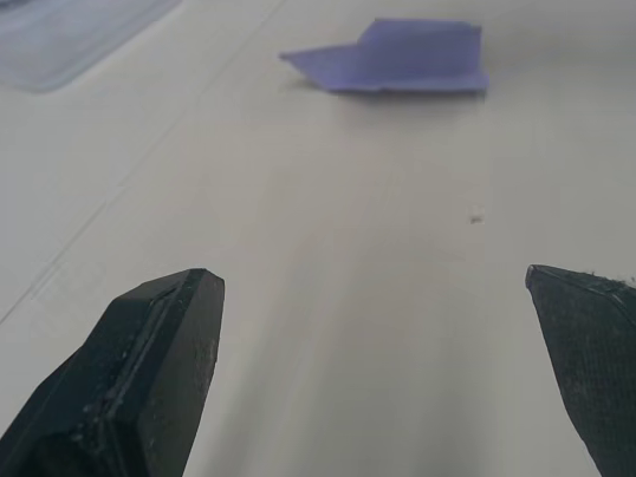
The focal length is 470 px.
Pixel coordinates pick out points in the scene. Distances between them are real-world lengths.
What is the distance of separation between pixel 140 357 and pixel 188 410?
0.058 ft

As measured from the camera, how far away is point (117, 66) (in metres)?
0.460

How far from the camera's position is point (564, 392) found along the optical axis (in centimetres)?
8.7

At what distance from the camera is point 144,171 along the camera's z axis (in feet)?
1.084

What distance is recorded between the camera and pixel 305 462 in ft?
0.614

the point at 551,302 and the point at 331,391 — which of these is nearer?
the point at 551,302

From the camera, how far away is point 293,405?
0.205 m

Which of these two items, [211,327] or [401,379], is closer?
[211,327]

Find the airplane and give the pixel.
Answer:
[400,57]

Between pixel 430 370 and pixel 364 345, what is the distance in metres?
0.033

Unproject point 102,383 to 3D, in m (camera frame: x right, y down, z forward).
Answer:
(-0.027, 0.018, 0.059)

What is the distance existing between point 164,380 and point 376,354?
15.8 centimetres

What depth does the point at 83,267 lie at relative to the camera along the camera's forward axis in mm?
280

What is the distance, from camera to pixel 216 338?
97 millimetres

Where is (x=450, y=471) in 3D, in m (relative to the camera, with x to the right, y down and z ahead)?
(0.050, 0.088, 0.173)

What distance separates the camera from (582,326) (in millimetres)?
78

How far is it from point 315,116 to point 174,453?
11.75 inches

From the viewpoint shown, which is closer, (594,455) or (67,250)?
(594,455)
